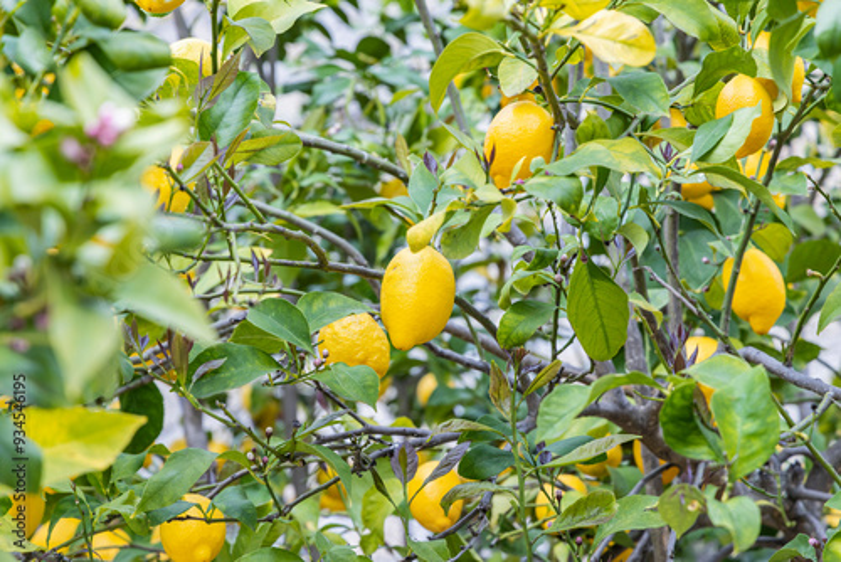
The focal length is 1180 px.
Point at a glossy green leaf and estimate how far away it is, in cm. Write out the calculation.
Pixel: (747, 421)
Edges: (745, 372), (745, 475)
Size in pixels = 475 - 372 = 103 px
True size ≈ 7.2 cm
Depth = focal length * true size / size in pixels = 1180 * 7.2 / 103 = 82.5 cm
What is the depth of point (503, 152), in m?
1.106
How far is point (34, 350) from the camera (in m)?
0.649
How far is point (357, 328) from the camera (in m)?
1.208
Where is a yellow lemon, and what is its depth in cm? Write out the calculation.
Pixel: (416, 296)
Edges: (406, 349), (428, 246)
Size in pixels = sqrt((428 - 406)^2 + (349 - 246)^2) = 105 px
True size ≈ 9.6 cm
Depth = focal length * true size / size in pixels = 1180 * 9.6 / 105 = 107.9 cm
